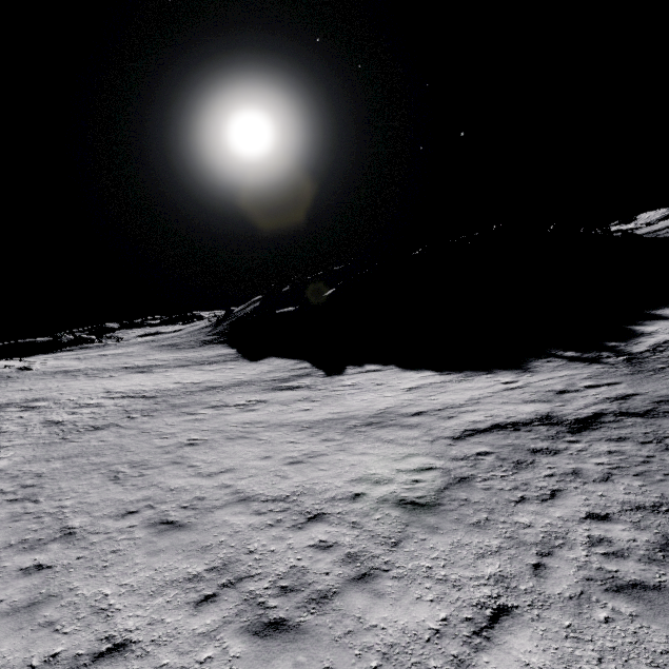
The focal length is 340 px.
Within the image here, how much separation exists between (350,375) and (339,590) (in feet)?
59.2

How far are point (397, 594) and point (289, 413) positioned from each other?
11.5 m

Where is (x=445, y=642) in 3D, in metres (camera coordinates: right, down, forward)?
(1.59, 4.44, 4.82)

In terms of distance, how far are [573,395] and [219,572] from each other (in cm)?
1440

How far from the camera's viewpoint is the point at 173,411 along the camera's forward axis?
732 inches

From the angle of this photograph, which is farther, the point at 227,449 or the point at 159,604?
the point at 227,449

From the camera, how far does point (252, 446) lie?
1281cm

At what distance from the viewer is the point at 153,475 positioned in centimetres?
1079

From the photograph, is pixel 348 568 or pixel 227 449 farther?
pixel 227 449

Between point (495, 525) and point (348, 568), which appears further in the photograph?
point (495, 525)

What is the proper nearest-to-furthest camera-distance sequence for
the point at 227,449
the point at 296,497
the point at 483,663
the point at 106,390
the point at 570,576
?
the point at 483,663 → the point at 570,576 → the point at 296,497 → the point at 227,449 → the point at 106,390

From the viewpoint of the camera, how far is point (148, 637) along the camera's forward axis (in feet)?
17.0

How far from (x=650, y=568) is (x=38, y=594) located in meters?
10.9

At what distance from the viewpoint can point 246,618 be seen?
5.41 meters

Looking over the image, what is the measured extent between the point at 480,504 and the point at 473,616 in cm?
315

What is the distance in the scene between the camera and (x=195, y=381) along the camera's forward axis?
26993 millimetres

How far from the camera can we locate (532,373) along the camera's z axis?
17554mm

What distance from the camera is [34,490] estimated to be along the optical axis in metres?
10.2

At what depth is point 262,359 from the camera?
119ft

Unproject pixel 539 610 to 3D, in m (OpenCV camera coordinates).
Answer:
(3.19, 4.31, 5.21)

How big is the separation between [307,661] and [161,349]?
5716 cm

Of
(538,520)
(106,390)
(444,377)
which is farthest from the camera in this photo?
(106,390)

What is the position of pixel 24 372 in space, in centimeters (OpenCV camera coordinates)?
(-3243, 411, 3530)
